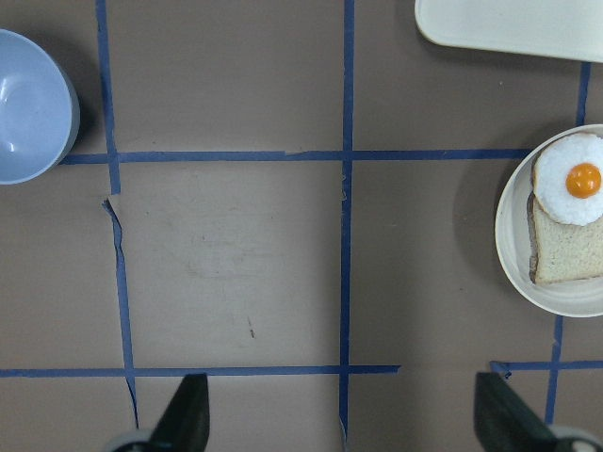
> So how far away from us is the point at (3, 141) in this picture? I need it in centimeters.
44 cm.
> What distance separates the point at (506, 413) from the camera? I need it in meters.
0.12 m.
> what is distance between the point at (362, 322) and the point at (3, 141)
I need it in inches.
16 in.
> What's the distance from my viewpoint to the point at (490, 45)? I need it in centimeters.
43 cm.
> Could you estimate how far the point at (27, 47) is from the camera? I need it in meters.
0.40 m.
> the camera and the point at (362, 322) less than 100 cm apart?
Yes.
